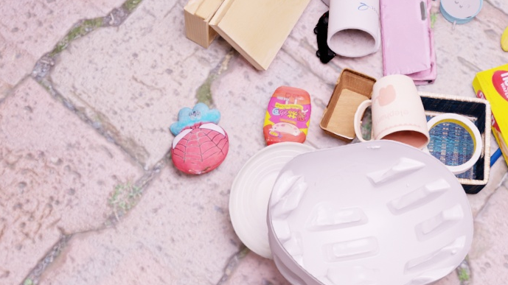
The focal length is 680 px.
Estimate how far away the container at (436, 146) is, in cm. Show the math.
Opposite edges: (363, 135), (491, 135)
Actual span ≈ 20.6 cm
Span in pixels = 491 − 363 = 128 px
Distance from the camera = focal length × actual span / span in pixels = 680 × 20.6 / 128 = 109.4 cm
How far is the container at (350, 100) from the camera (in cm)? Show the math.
Opposite edges: (359, 72), (334, 136)
Actual span ≈ 11.3 cm
Span in pixels = √((359 − 334)² + (136 − 72)²) = 69 px
Distance from the camera = focal length × actual span / span in pixels = 680 × 11.3 / 69 = 111.4 cm
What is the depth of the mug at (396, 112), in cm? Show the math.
Opposite edges: (353, 121), (426, 121)
Actual span ≈ 11.0 cm
Span in pixels = 426 − 353 = 73 px
Distance from the camera = focal length × actual span / span in pixels = 680 × 11.0 / 73 = 102.5 cm
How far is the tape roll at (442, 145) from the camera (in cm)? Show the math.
Opposite edges: (455, 113), (456, 174)
Actual span ≈ 9.4 cm
Span in pixels = √((456 − 455)² + (174 − 113)²) = 61 px
Distance from the camera = focal length × actual span / span in pixels = 680 × 9.4 / 61 = 104.8 cm
